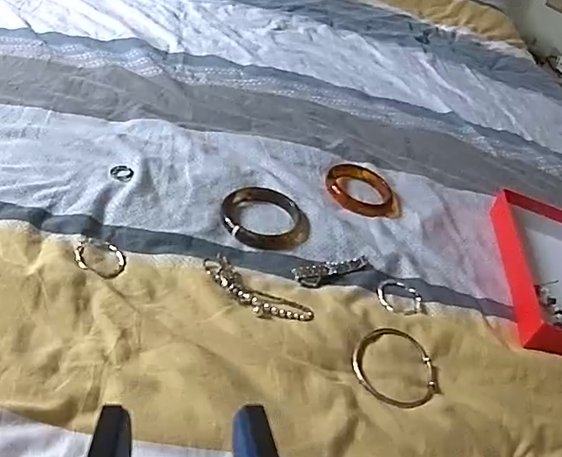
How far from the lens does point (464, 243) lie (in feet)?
1.81

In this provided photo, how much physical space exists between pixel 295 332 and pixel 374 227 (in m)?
0.18

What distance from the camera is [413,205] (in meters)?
0.58

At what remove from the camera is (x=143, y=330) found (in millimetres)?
350

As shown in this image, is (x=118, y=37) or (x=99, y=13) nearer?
(x=118, y=37)

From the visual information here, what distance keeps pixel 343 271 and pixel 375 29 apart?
0.88 meters

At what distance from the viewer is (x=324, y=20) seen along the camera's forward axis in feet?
3.62

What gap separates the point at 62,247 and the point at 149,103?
0.28 metres

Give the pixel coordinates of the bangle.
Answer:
[398,367]

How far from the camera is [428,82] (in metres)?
0.95

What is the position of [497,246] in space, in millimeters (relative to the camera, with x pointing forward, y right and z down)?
(564, 243, 15)

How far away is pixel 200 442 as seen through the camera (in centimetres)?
29.9

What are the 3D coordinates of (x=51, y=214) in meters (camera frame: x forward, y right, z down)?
(0.422, -0.192, -0.014)

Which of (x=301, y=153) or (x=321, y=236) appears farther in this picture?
(x=301, y=153)

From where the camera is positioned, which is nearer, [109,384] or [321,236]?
[109,384]

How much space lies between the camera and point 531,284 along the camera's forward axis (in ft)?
1.52

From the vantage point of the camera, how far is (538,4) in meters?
1.97

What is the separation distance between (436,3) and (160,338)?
1.52m
